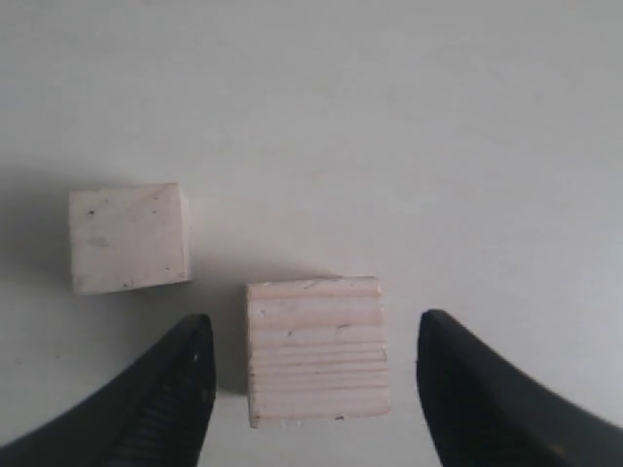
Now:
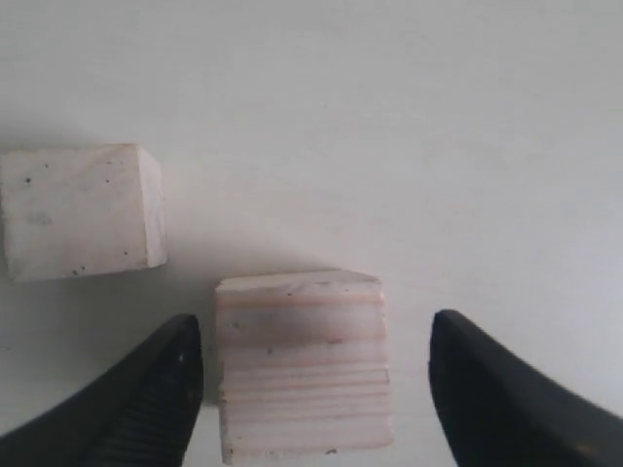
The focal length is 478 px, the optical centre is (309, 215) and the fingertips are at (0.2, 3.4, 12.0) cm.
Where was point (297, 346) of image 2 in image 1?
[312, 329]
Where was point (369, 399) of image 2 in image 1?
[370, 374]
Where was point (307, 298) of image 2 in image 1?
[319, 291]
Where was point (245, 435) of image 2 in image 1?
[269, 403]
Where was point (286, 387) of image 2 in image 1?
[303, 363]
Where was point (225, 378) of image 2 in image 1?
[253, 356]
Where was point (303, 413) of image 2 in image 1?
[316, 384]
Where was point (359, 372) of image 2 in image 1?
[362, 351]
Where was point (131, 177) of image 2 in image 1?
[174, 209]
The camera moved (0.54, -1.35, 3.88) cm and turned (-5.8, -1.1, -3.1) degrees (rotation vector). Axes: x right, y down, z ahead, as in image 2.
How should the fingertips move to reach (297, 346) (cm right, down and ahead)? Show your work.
In image 1: (312, 329)
Lens distortion: small
With the camera's turn undone = (312, 329) rotated by (5.8, 1.1, 3.1) degrees = (316, 279)
Disparity in y = 279 - 346 = -67 px
Pixels from centre = 279 - 215 = 64 px
Depth = (focal length * move down - pixels from centre * move ahead) / disparity = (478 * (-1.35) - 64 * 3.88) / (-67) = (-645.3 - 248.32) / (-67) = -893.62 / (-67) = 13.3 cm
Right of the camera = (x - centre x) * depth / focal length = (297 - 309) * 13.3 / 478 = -0.3 cm
Down from the camera = (y - centre y) * depth / focal length = (346 - 215) * 13.3 / 478 = 3.6 cm
From the fingertips = (right, down, depth) - fingertips = (-0.3, 3.6, 13.3) - (0.2, 3.4, 12.0) = (-0.5, 0.2, 1.3) cm
Would closing now pinch that exact spot? maybe
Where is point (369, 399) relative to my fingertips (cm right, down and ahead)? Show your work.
In image 1: (370, 374)
Lens distortion: small
With the camera's turn undone = (370, 374) rotated by (5.8, 1.1, 3.1) degrees = (370, 325)
Disparity in y = 325 - 399 = -74 px
Pixels from centre = 325 - 215 = 110 px
Depth = (focal length * move down - pixels from centre * move ahead) / disparity = (478 * (-1.35) - 110 * 3.88) / (-74) = (-645.3 - 426.8) / (-74) = -1072.1 / (-74) = 14.5 cm
Right of the camera = (x - centre x) * depth / focal length = (369 - 309) * 14.5 / 478 = 1.8 cm
Down from the camera = (y - centre y) * depth / focal length = (399 - 215) * 14.5 / 478 = 5.6 cm
From the fingertips = (right, down, depth) - fingertips = (1.8, 5.6, 14.5) - (0.2, 3.4, 12.0) = (1.6, 2.2, 2.5) cm
Would closing now pinch that exact spot? no
